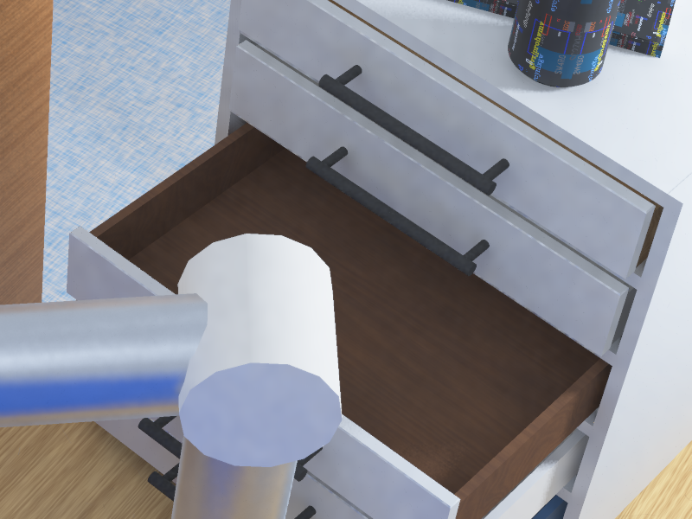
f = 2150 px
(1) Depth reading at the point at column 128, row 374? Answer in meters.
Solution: About 1.34m
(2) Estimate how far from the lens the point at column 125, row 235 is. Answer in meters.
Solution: About 1.74m
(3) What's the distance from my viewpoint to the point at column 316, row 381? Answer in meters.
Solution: About 1.32m
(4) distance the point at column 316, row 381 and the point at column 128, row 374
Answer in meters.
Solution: About 0.12m
